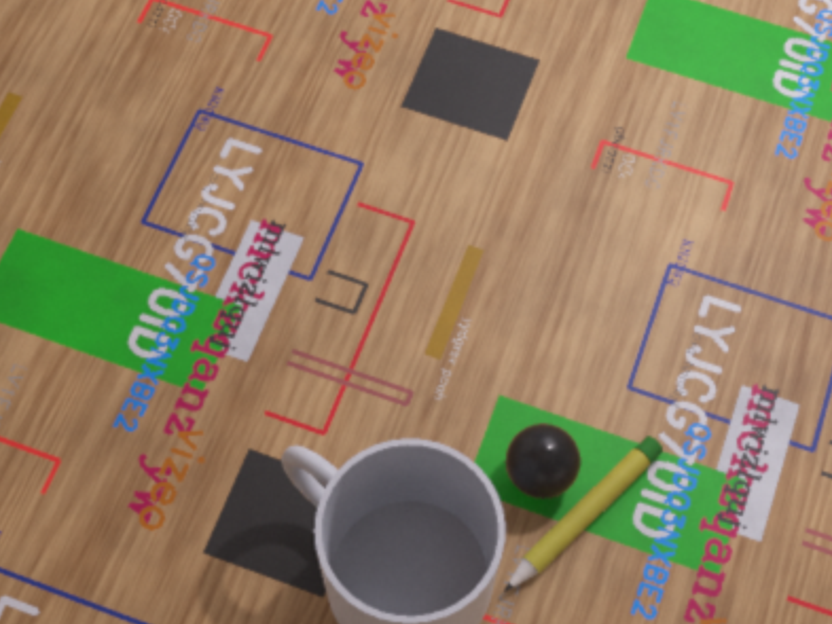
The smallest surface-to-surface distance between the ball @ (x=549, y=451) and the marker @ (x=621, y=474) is 10 mm.
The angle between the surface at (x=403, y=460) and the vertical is 0°.
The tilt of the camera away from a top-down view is 25°.
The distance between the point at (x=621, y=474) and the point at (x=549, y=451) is 49 mm.
